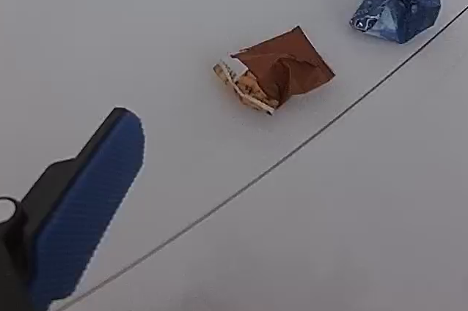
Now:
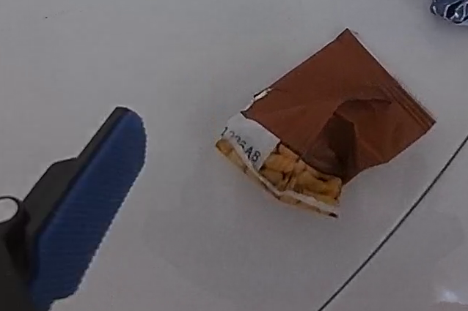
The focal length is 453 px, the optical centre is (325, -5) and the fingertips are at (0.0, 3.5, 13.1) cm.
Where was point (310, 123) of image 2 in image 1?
[266, 62]
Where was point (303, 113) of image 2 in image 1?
[263, 58]
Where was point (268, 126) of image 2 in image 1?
[244, 61]
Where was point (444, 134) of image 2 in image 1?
[343, 90]
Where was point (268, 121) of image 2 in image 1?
[244, 59]
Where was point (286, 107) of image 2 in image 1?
[255, 54]
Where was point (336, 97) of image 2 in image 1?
[283, 54]
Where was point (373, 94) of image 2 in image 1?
[305, 59]
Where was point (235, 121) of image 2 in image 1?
[226, 58]
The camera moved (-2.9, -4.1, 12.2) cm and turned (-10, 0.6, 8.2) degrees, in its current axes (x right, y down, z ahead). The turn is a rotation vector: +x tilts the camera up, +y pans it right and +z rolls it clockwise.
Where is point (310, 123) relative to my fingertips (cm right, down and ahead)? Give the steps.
In image 1: (266, 62)
Lens distortion: small
With the camera's turn undone = (266, 62) rotated by (10, -0.6, -8.2) degrees = (266, -9)
Parallax in y = -9 - 123 = -132 px
Pixels from centre = -9 - (-5) = -4 px
Depth = (focal length · move down - pixels from centre · move ahead) / parallax = (453 · (-4.1) - (-4) · 12.2) / (-132) = (-1857.3 - (-48.8)) / (-132) = -1808.5 / (-132) = 13.7 cm
Right of the camera = (x - centre x) · depth / focal length = (310 - 325) · 13.7 / 453 = -0.5 cm
Down from the camera = (y - centre y) · depth / focal length = (123 - (-5)) · 13.7 / 453 = 3.9 cm
Offset = (right, down, depth) - fingertips = (-0.5, 3.9, 13.7) - (0.0, 3.5, 13.1) = (-0.5, 0.4, 0.6) cm
Would the fingertips close on that exact spot? yes
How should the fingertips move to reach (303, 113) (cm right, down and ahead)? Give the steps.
In image 1: (263, 58)
Lens distortion: small
With the camera's turn undone = (263, 58) rotated by (10, -0.6, -8.2) degrees = (263, -13)
Parallax in y = -13 - 113 = -126 px
Pixels from centre = -13 - (-5) = -8 px
Depth = (focal length · move down - pixels from centre · move ahead) / parallax = (453 · (-4.1) - (-8) · 12.2) / (-126) = (-1857.3 - (-97.6)) / (-126) = -1759.7 / (-126) = 14.0 cm
Right of the camera ≈ -0.7 cm
Down from the camera ≈ 3.8 cm
Offset = (right, down, depth) - fingertips = (-0.7, 3.8, 14.0) - (0.0, 3.5, 13.1) = (-0.7, 0.3, 0.9) cm
Would the fingertips close on that exact spot? maybe
